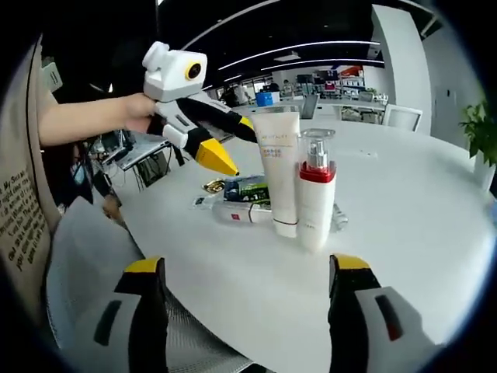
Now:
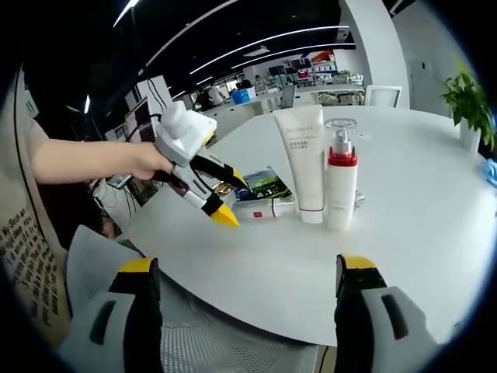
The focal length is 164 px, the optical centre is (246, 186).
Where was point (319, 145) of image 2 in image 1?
[293, 156]
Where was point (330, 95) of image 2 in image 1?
[354, 111]
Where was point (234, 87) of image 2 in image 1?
[261, 89]
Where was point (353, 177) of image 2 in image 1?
[327, 195]
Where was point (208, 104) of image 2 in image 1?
[233, 102]
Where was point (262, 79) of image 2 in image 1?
[290, 85]
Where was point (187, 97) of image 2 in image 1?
[214, 92]
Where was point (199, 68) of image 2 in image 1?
[228, 65]
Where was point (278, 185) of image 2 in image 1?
[266, 191]
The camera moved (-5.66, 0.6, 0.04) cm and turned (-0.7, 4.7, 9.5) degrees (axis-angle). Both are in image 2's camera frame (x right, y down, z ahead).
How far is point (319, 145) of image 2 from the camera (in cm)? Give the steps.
Same point in image 1: (293, 156)
Lens distortion: too large to triangulate
Estimated depth ≈ 18.2 cm
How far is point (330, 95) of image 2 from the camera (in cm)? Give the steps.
Same point in image 1: (354, 111)
Lens distortion: too large to triangulate
Estimated depth ≈ 339.1 cm
